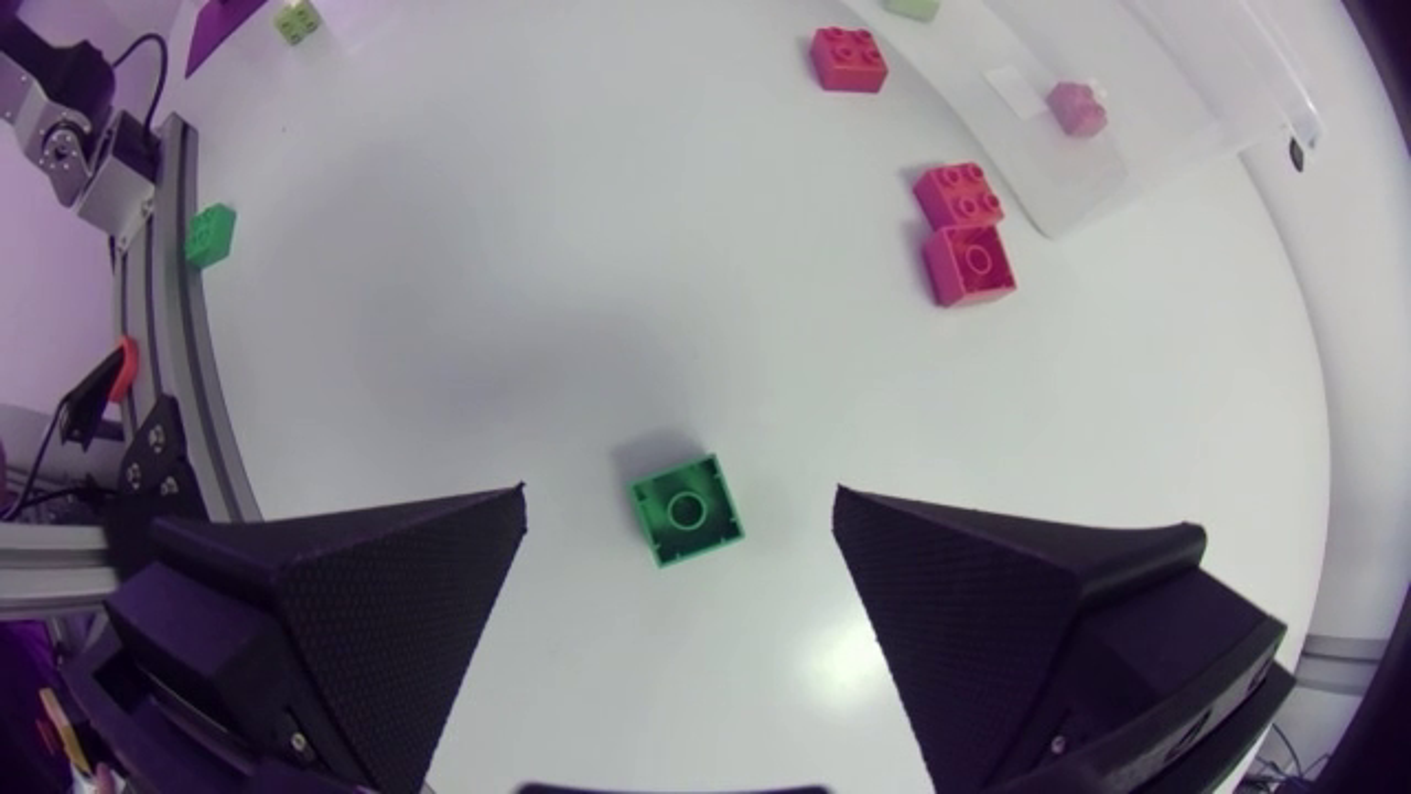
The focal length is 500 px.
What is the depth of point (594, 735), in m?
0.168
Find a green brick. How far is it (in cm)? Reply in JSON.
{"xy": [688, 519], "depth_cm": 17.1}
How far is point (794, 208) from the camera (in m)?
0.210
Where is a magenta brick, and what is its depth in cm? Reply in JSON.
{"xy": [845, 54], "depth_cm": 20.8}
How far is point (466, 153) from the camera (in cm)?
21.6
